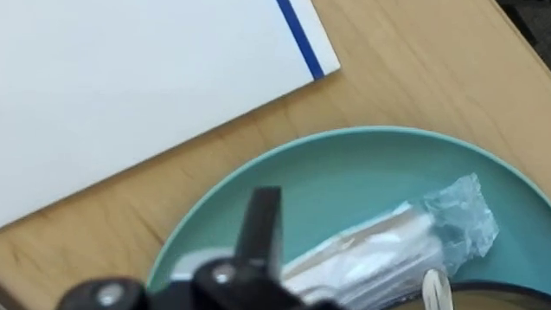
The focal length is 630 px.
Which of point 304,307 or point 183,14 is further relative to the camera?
point 183,14

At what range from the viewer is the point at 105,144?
344 millimetres

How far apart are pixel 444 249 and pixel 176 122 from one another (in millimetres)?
160

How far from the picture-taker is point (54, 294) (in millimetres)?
365

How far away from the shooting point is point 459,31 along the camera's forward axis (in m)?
0.34

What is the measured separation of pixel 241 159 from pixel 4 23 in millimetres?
137

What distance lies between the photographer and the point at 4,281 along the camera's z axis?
36.4 cm

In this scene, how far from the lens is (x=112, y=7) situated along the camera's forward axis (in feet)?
1.08

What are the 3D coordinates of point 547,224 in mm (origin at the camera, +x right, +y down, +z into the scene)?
(152, 39, 344)

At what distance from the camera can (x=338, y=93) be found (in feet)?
1.12

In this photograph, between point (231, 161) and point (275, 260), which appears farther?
point (231, 161)

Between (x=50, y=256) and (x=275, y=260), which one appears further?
(x=50, y=256)

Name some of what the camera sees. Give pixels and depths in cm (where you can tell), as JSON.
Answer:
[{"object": "envelope", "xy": [41, 25], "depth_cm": 33.2}, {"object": "clear packet", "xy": [379, 250]}, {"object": "desk", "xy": [397, 25], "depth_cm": 33.6}]

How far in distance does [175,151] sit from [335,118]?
0.290ft

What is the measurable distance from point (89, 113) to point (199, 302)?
0.25 metres

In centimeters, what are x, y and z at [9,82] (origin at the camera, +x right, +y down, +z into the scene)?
(-13.6, -3.7, 33.8)

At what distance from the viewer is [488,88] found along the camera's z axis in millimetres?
343

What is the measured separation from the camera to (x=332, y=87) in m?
0.34
